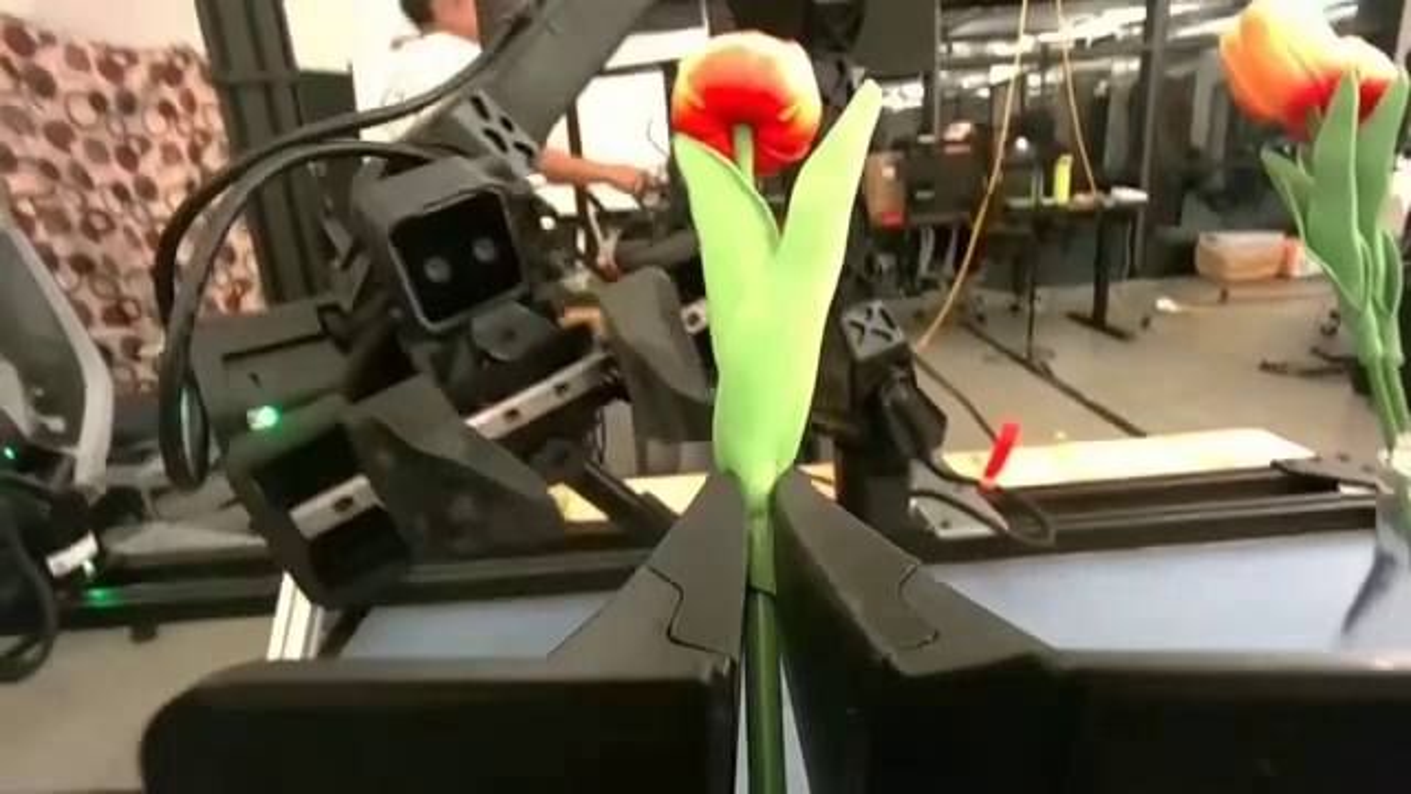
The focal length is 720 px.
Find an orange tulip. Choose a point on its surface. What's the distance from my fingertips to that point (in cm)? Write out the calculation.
Where the fingertips would meet: pixel (770, 511), depth: about 10.9 cm
Orange tulip: pixel (748, 100), depth: about 15.7 cm
Forward = object depth - fingertip depth = 15.7 - 10.9 = 4.8 cm
Right of the fingertips: about 0.0 cm
Down from the fingertips: about -8.2 cm
Straight-line distance = sqrt(forward^2 + right^2 + down^2) = sqrt(4.8^2 + 0.0^2 + (-8.2)^2) = 9.5 cm
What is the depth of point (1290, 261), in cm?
460.1
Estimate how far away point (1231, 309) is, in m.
4.435
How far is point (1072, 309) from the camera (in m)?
4.429
